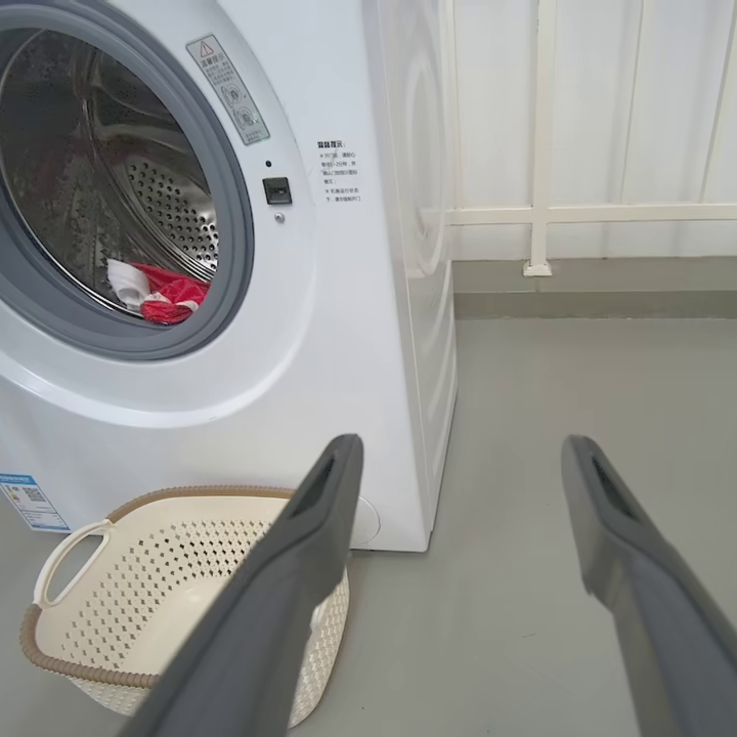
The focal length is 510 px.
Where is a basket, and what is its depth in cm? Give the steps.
Position in the image: (102, 636)
Opposite edges: (62, 674), (199, 487)
Size in the image = sqrt((199 - 62)^2 + (674 - 487)^2) = 232 px
Physical size: about 22.0 cm
Depth = focal length * physical size / size in the image = 510 * 22.0 / 232 = 48.4 cm
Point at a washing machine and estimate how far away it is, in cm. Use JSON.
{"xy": [43, 139], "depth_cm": 61.3}
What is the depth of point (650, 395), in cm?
92.7
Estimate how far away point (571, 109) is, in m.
1.158
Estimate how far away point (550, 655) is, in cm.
53.1
